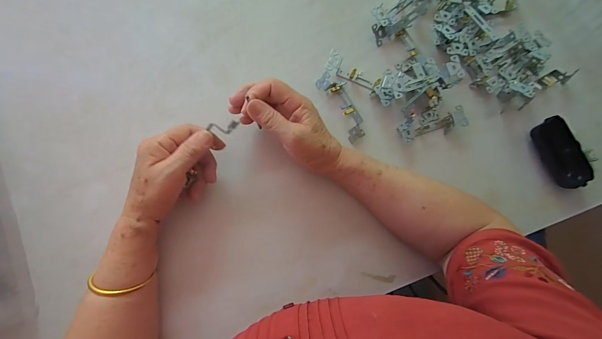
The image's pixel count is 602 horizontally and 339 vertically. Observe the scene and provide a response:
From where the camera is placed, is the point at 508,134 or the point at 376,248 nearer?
the point at 376,248

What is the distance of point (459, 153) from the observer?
43.0 cm

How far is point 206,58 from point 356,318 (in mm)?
383

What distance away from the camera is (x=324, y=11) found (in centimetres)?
42.5

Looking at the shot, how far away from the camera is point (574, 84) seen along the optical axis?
18.19 inches

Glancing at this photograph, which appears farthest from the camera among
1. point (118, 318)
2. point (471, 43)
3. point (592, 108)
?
point (592, 108)

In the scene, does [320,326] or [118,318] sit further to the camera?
[118,318]

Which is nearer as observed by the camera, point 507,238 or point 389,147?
point 507,238

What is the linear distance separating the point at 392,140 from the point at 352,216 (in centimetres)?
13.2

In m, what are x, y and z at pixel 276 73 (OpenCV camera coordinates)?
(-0.036, -0.142, 0.405)

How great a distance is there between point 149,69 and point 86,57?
87 mm

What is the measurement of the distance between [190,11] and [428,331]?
19.07 inches

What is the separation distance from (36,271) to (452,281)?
1.671 ft

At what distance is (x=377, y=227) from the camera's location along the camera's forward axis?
387 millimetres

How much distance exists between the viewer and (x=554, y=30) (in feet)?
1.484

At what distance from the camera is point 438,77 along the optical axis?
1.281ft

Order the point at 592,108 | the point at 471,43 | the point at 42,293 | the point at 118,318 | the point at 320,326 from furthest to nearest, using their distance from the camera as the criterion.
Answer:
1. the point at 592,108
2. the point at 471,43
3. the point at 42,293
4. the point at 118,318
5. the point at 320,326

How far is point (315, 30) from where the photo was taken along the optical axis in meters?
0.420

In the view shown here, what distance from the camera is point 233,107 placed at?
33.5cm

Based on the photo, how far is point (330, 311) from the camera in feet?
0.872

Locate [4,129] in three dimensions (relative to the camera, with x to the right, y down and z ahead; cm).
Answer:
(-39.2, -5.3, 36.3)

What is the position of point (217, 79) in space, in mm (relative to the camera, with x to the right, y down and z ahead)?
(-122, -131, 398)

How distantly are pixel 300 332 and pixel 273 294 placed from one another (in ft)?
0.433
